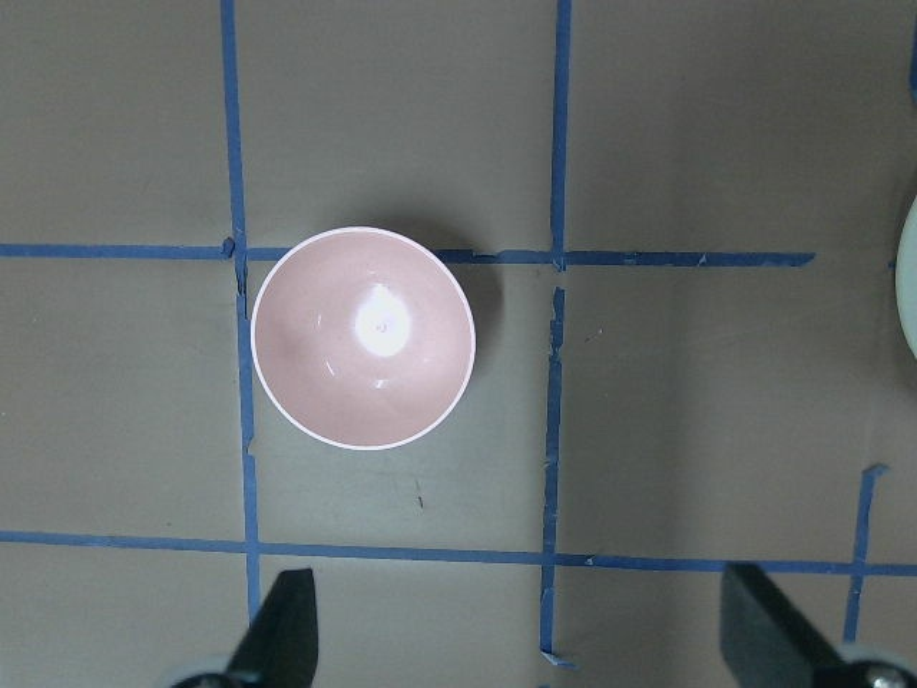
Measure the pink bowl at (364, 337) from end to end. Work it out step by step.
Physical span ≈ 15.1 cm
Endpoints: (363, 227), (363, 449)
Span in pixels = 449 - 227 = 222 px
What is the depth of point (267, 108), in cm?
48.6
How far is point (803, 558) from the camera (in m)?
0.520
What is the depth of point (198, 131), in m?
0.490
